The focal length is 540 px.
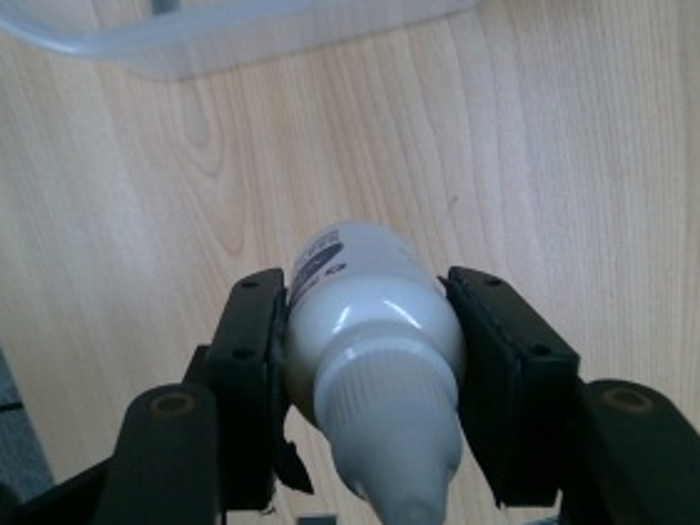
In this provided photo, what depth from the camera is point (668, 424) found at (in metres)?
0.065

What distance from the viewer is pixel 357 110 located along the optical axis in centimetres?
23.9

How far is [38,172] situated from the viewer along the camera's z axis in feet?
0.747

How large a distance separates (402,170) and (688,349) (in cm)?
17.6

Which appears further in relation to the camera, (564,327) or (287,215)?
(564,327)

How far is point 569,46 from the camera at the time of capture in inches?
9.63

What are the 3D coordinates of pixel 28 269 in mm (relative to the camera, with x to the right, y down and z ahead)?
(-144, 3, 235)

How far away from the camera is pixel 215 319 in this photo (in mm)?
250

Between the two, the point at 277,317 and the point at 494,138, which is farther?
the point at 494,138

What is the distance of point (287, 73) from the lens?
9.15 inches

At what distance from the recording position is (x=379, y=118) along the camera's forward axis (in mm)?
241

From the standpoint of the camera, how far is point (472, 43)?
23.9 centimetres

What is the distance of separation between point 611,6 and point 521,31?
41mm

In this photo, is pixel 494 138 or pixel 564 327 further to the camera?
pixel 564 327

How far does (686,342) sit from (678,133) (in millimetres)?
105

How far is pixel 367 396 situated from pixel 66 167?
212 millimetres

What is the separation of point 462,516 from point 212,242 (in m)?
0.193

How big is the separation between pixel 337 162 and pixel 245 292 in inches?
6.05

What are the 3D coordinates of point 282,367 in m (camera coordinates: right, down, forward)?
(-0.011, 0.016, 0.084)

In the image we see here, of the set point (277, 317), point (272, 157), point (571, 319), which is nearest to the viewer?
point (277, 317)

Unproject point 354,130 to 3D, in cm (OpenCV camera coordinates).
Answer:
(0.2, -5.8, 24.1)

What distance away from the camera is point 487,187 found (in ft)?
0.830

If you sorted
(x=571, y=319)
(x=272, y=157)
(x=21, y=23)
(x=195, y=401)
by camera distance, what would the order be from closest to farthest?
(x=195, y=401), (x=21, y=23), (x=272, y=157), (x=571, y=319)
